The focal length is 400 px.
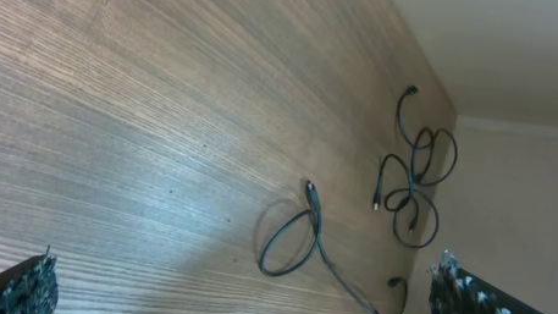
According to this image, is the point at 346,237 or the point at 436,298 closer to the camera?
the point at 436,298

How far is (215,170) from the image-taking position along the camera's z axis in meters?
0.448

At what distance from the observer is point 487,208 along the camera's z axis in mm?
934

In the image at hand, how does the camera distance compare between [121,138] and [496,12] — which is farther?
[496,12]

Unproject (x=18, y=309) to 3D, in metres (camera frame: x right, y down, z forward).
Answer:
(-0.053, 0.031, 0.077)

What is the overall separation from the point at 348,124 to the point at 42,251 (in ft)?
1.536

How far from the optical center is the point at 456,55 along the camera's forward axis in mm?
780

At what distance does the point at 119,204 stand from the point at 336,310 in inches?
19.73

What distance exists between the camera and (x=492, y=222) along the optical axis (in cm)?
92.0

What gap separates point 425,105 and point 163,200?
651 millimetres

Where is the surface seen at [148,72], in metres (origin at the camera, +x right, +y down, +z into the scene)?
(-0.123, -0.079, 0.362)

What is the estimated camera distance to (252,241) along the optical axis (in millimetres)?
520

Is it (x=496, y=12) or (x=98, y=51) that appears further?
(x=496, y=12)

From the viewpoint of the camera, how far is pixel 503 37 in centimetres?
67.9

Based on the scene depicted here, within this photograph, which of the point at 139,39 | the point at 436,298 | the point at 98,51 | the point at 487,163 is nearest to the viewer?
the point at 436,298

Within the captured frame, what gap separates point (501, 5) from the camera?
0.608m

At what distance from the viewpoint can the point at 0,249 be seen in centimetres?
29.4

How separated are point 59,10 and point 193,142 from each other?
179mm

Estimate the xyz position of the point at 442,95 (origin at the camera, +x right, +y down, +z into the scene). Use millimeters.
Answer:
(372, -140, 926)

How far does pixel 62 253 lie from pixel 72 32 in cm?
18.8

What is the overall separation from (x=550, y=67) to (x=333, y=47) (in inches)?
16.37

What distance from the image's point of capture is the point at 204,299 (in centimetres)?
47.3

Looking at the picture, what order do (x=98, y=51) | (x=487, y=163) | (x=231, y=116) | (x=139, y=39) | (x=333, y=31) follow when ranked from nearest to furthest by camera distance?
(x=98, y=51) < (x=139, y=39) < (x=231, y=116) < (x=333, y=31) < (x=487, y=163)
